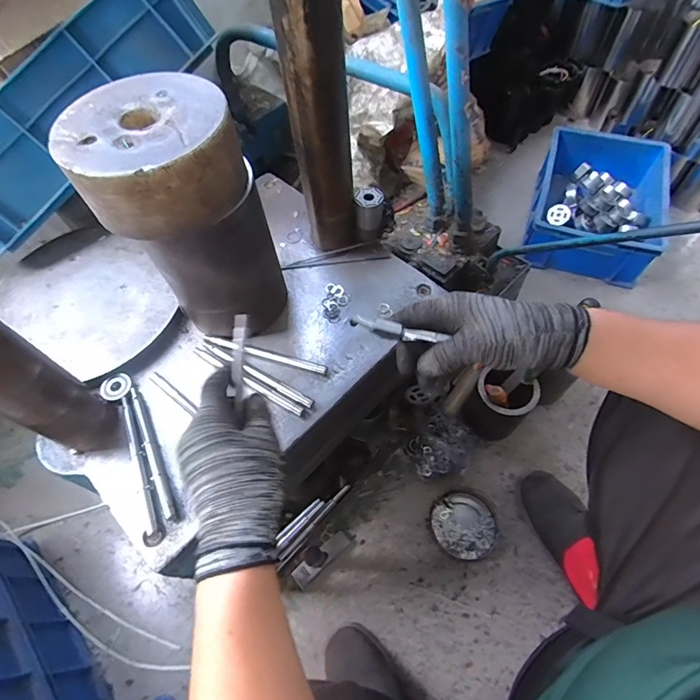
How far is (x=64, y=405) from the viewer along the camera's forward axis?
0.423 m

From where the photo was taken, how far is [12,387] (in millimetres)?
371

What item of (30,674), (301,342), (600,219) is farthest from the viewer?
(600,219)

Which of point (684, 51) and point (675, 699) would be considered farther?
point (684, 51)

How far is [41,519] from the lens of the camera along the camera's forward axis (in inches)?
35.23

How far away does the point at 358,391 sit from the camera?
0.777 metres

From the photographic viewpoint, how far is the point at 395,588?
2.551ft

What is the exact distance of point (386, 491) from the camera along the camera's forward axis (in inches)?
34.16

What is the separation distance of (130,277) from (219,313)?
6.93 inches

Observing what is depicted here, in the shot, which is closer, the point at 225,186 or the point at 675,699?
the point at 675,699

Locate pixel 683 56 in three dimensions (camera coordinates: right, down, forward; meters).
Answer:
(0.854, -0.752, 1.101)

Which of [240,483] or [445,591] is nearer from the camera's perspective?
[240,483]

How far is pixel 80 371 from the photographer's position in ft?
1.624

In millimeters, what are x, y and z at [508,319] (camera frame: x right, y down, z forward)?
(134, -26, 363)

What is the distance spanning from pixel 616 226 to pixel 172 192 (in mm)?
1045

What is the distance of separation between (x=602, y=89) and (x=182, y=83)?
4.889 ft

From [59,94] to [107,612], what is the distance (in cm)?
83.4

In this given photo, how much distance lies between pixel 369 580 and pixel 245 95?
3.145ft

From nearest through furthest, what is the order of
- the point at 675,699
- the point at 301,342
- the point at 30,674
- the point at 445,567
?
the point at 675,699
the point at 301,342
the point at 30,674
the point at 445,567

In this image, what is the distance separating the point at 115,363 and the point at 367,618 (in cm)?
60.9

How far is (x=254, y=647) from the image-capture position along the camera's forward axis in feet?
0.928

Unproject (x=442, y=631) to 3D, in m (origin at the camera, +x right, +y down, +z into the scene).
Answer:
(0.160, 0.486, 0.742)

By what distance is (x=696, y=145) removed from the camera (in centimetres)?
116.7
